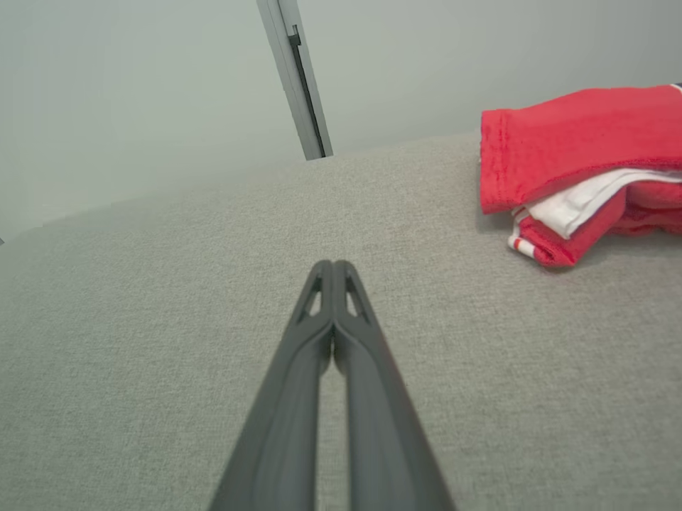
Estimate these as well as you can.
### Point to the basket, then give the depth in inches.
This photo doesn't show any basket.

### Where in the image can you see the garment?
[629, 163]

